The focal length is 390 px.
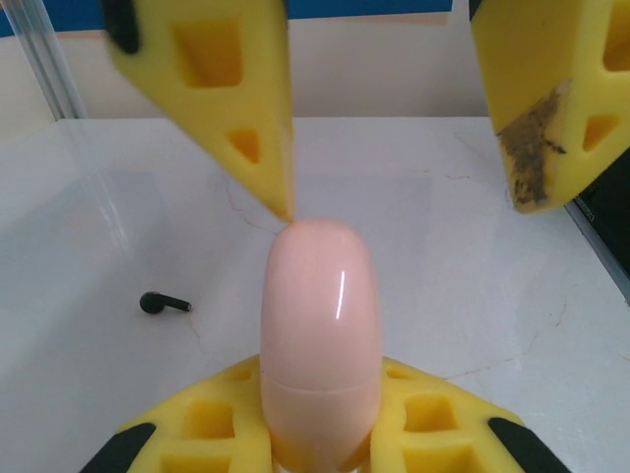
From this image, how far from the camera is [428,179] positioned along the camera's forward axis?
38.2 cm

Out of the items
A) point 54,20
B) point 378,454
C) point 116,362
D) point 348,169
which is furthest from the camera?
point 54,20

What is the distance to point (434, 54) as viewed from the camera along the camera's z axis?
0.554m

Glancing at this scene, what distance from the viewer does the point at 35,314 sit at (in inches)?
10.12

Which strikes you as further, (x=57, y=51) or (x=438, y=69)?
(x=57, y=51)

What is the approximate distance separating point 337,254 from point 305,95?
0.593 meters

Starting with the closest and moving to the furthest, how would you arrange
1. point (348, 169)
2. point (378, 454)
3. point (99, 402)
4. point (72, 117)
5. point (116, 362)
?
point (378, 454) → point (99, 402) → point (116, 362) → point (348, 169) → point (72, 117)

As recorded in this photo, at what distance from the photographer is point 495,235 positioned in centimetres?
29.9

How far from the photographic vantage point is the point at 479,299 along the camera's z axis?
24.3 cm

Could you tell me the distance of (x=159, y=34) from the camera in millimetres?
58

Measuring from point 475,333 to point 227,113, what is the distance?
20.5 cm

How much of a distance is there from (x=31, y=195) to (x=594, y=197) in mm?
540

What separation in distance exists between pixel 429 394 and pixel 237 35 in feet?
0.224

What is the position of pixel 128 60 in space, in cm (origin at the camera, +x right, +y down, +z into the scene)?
(-2.9, -2.7, 6.0)

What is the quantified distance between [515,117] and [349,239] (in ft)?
0.139

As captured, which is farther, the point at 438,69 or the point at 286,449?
the point at 438,69

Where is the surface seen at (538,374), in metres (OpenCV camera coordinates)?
(0.114, 0.072, 0.196)

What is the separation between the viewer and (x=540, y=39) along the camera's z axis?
66mm

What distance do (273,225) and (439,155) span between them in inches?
8.53

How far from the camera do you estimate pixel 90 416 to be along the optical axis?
0.632 ft

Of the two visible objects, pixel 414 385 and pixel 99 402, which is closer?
pixel 414 385

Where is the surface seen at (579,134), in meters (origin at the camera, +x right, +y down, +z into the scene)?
(0.042, -0.016, 0.062)

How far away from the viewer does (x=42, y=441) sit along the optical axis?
7.22 inches
